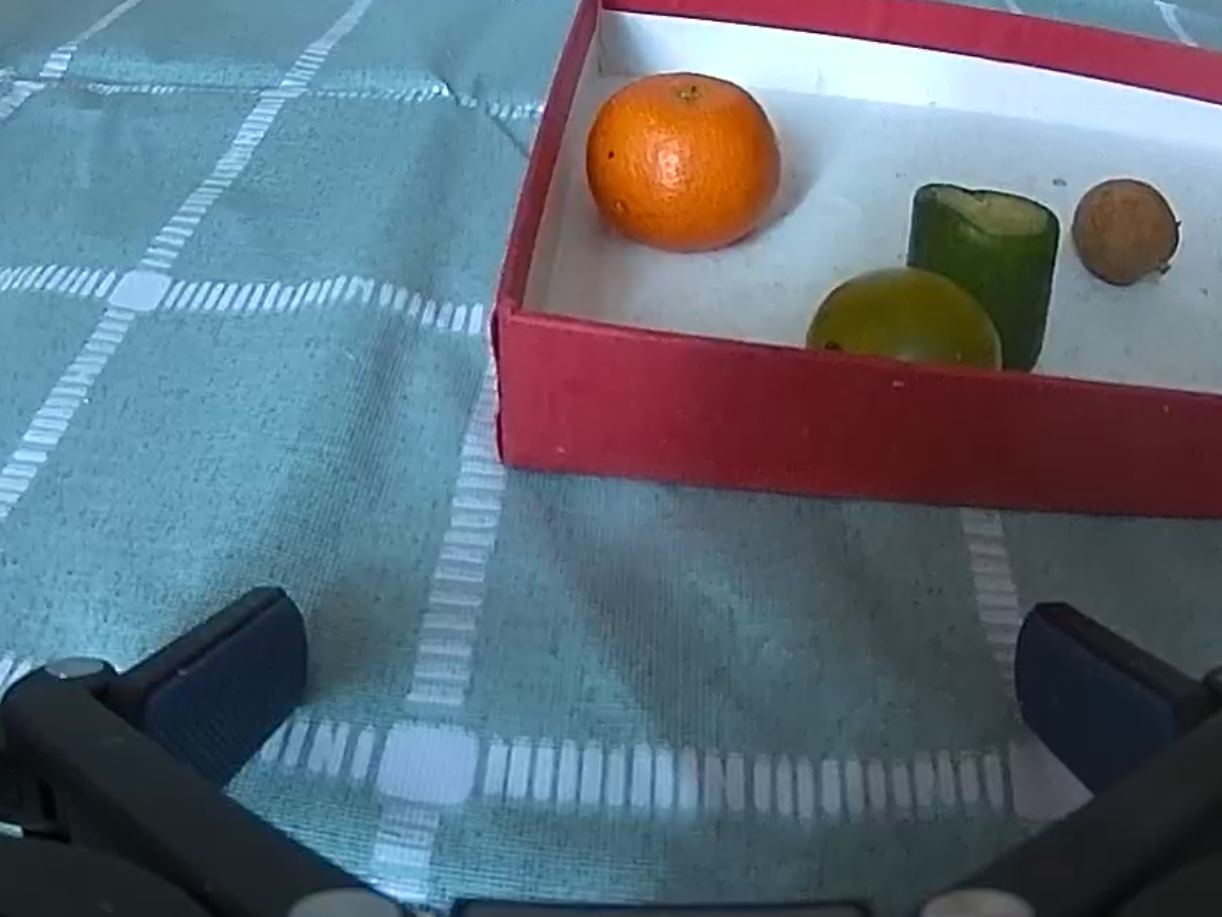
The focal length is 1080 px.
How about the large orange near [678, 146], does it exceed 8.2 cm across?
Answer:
No.
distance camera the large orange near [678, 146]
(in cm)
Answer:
22.9 cm.
